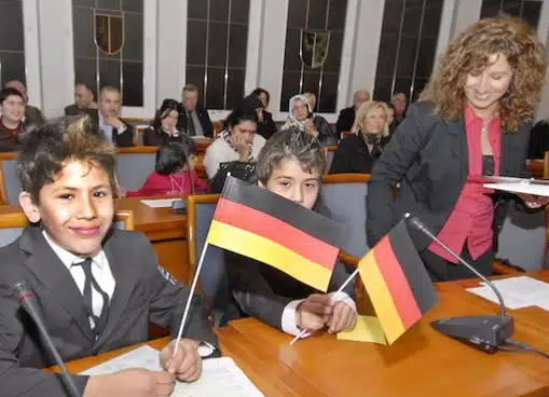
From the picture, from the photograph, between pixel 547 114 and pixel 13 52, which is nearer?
pixel 13 52

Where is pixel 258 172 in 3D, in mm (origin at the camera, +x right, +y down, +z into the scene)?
(-51, -82, 1663)

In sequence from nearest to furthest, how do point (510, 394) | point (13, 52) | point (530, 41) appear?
1. point (510, 394)
2. point (530, 41)
3. point (13, 52)

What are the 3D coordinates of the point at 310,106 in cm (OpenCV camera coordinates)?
(44, -114, 661)

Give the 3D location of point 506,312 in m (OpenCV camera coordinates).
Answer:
(0.69, 0.34, 1.57)

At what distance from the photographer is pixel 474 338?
52.1 inches

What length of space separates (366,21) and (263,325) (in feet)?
22.8

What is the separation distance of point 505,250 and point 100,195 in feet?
7.82

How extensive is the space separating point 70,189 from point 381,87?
7.32 metres

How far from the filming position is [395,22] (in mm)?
7797

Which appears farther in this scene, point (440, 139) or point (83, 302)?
point (440, 139)

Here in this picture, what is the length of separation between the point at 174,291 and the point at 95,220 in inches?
13.1

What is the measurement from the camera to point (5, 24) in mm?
5950

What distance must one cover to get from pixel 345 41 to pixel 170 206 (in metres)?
5.62

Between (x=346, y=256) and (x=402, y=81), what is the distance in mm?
6357

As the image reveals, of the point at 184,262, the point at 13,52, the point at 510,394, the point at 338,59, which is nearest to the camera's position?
the point at 510,394

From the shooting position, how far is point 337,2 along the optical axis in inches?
298

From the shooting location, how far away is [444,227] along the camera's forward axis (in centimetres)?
183

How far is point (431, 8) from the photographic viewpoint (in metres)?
7.82

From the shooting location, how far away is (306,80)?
25.5ft

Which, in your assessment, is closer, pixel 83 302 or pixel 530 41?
pixel 83 302

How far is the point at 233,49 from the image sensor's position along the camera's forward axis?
722 cm

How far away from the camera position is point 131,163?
3.53 meters
